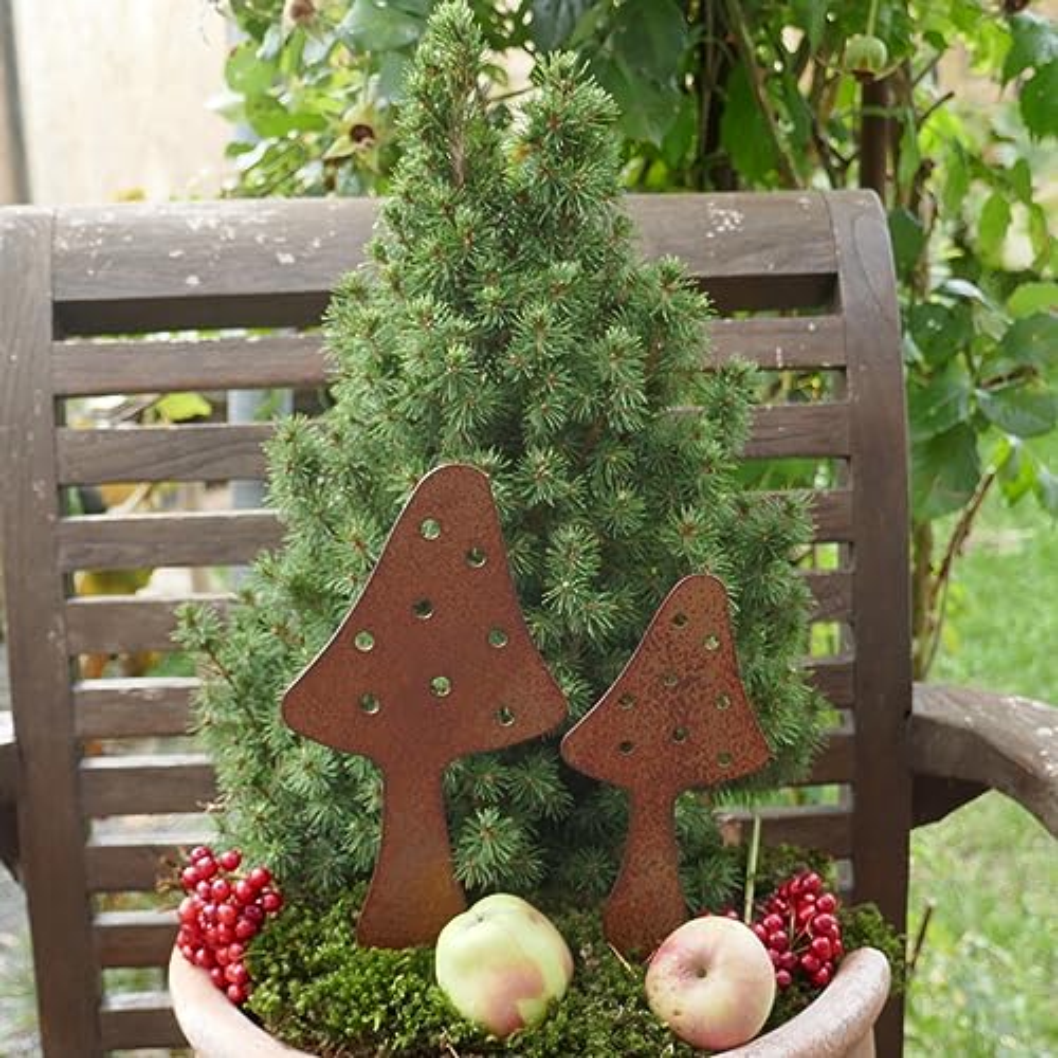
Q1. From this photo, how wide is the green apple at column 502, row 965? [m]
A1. Around 0.07 metres

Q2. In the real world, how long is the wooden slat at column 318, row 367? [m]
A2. Around 0.48 metres

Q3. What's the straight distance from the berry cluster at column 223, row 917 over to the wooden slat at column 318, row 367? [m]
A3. Around 0.40 metres

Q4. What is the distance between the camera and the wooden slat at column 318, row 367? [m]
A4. Around 1.80 metres

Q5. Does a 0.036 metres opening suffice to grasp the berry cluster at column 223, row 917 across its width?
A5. No

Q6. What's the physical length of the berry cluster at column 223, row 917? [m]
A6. Around 0.08 metres

